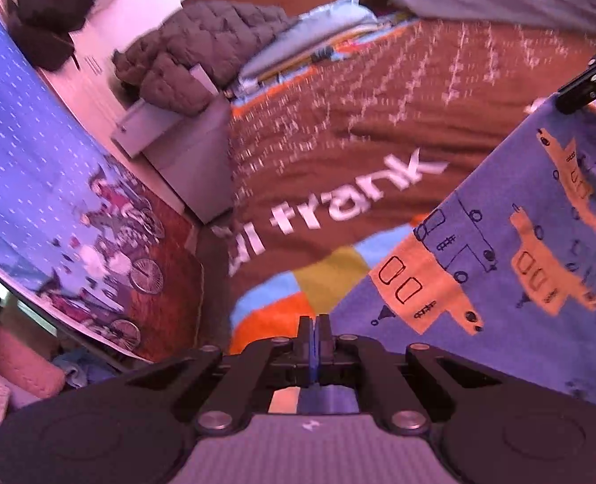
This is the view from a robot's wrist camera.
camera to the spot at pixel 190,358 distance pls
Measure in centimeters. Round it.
about 9 centimeters

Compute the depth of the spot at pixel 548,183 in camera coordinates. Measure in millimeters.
about 192 millimeters

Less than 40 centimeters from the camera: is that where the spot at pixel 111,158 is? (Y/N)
N

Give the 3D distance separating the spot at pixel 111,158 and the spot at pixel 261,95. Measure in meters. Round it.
about 0.51 meters

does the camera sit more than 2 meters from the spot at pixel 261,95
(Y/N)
N

